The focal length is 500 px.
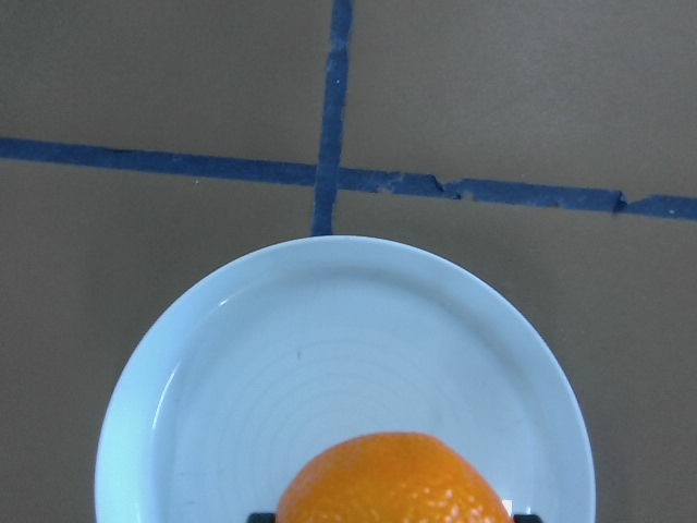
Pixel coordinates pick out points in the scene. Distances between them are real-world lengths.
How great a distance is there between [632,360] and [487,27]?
0.514 feet

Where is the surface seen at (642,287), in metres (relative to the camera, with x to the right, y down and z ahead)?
(0.123, 0.011, 0.211)

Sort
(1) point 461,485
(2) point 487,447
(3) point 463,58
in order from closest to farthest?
(1) point 461,485, (2) point 487,447, (3) point 463,58

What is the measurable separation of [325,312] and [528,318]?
0.281ft

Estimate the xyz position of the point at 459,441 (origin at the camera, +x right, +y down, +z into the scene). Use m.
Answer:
(0.044, 0.074, 0.205)

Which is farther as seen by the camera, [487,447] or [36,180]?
[36,180]

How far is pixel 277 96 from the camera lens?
0.226 m

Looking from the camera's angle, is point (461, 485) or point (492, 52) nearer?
point (461, 485)

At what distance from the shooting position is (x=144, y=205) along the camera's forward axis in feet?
0.734

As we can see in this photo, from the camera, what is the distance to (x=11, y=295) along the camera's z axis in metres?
0.223

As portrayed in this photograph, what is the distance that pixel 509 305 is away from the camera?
0.195 m

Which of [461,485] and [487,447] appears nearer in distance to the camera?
[461,485]

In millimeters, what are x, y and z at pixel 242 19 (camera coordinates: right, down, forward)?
(-49, -110, 230)

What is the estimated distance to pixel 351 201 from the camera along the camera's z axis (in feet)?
0.722

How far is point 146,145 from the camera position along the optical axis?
8.91 inches

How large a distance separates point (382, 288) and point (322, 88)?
0.307 ft

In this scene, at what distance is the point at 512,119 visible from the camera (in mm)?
221

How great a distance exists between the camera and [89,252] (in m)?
0.223

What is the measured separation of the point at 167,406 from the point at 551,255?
173 mm

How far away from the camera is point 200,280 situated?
0.201 m

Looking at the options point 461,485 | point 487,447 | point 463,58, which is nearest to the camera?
point 461,485

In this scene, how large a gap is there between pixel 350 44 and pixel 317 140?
0.153 feet

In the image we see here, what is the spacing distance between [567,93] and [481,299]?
10.1cm
